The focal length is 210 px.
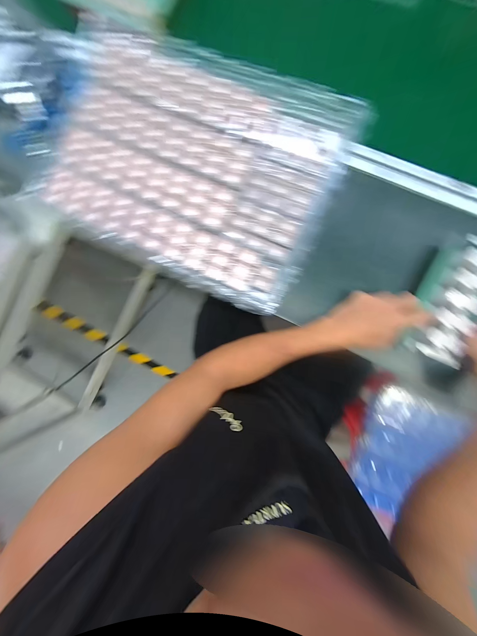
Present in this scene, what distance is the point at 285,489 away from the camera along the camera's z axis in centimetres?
21.9

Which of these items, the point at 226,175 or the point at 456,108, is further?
the point at 456,108

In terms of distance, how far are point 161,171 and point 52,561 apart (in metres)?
0.489

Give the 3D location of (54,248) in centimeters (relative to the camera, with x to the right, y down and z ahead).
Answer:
(-50.2, -19.0, 57.5)

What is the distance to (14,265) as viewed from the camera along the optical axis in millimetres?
507

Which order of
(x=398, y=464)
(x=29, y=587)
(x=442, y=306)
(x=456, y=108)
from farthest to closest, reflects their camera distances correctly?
(x=456, y=108) > (x=398, y=464) > (x=442, y=306) > (x=29, y=587)

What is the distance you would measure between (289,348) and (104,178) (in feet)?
1.512

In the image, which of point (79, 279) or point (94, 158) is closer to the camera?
point (94, 158)

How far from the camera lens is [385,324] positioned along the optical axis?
1.051 ft

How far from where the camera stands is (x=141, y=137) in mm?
384

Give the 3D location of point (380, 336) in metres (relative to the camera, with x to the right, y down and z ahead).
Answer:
(0.222, 0.029, 0.329)

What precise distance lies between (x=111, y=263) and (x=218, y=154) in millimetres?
1145

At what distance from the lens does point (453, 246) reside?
13.00 inches

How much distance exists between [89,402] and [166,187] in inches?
47.19

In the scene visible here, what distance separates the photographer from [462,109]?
22.67 inches

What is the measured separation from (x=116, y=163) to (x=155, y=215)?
128 millimetres

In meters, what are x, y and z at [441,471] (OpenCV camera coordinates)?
(0.317, 0.239, 0.329)

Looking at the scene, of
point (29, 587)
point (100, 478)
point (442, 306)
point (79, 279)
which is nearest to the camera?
point (29, 587)

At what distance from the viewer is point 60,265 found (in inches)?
42.76

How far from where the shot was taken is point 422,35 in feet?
2.029

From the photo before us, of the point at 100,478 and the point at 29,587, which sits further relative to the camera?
the point at 100,478

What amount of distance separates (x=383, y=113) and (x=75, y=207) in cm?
98.9

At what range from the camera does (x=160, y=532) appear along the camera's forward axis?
152 millimetres
